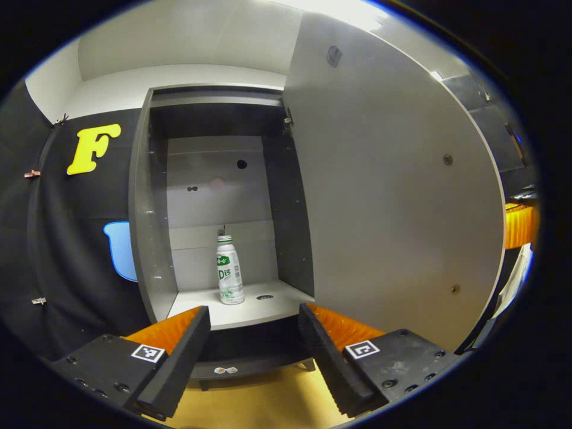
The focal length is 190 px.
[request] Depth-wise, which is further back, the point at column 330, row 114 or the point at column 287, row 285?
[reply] the point at column 287, row 285
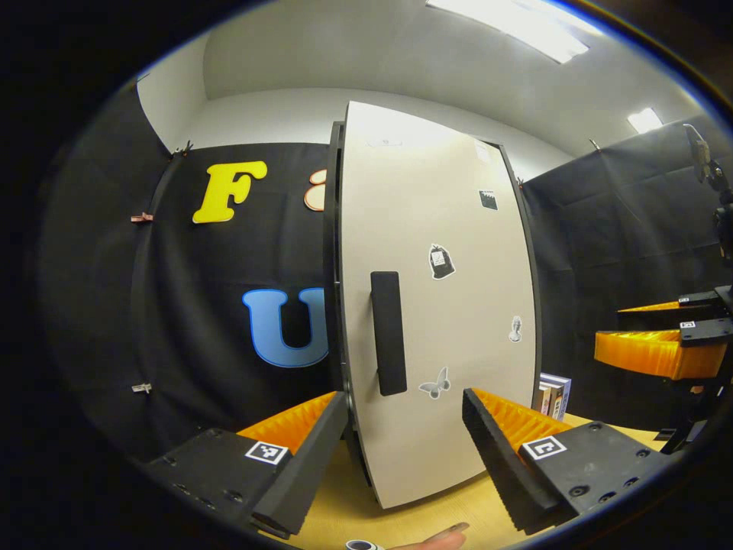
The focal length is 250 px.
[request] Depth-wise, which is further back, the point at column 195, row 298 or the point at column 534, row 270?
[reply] the point at column 195, row 298
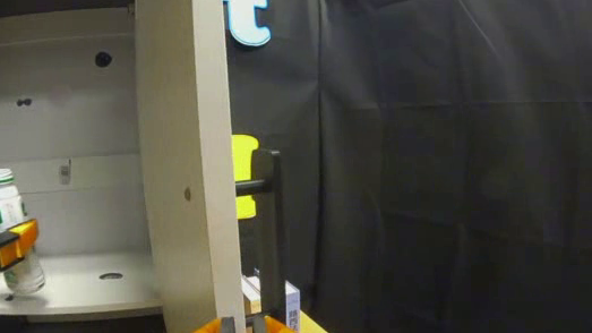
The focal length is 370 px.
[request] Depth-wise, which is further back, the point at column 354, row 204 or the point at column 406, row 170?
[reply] the point at column 354, row 204
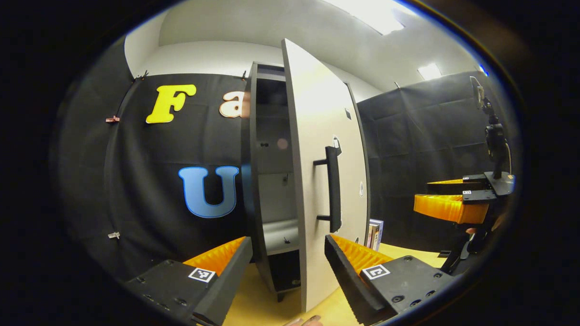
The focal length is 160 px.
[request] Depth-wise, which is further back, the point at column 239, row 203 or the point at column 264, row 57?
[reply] the point at column 264, row 57
